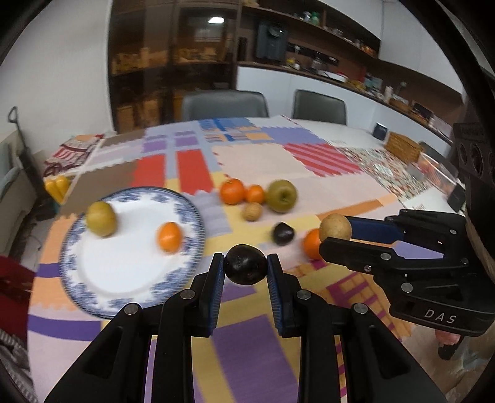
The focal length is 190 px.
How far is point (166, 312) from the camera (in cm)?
6.3
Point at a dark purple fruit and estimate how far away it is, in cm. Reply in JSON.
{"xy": [246, 268], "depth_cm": 11.2}
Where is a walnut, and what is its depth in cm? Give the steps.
Pixel: (252, 211)
Edges: (241, 212), (262, 212)
Apparent size = 262 − 241 = 21 px
Real size ≈ 2.8 cm
Distance from the camera = focal length × real size ÷ apparent size = 190 × 2.8 ÷ 21 = 25.3 cm
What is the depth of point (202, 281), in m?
0.090
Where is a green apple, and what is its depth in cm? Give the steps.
Pixel: (281, 196)
Edges: (273, 211), (288, 181)
Apparent size = √((288 − 273)² + (211 − 181)²) = 34 px
Real size ≈ 5.0 cm
Distance from the camera = focal length × real size ÷ apparent size = 190 × 5.0 ÷ 34 = 27.9 cm
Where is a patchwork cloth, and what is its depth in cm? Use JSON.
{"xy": [263, 161], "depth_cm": 41.2}
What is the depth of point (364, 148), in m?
0.619
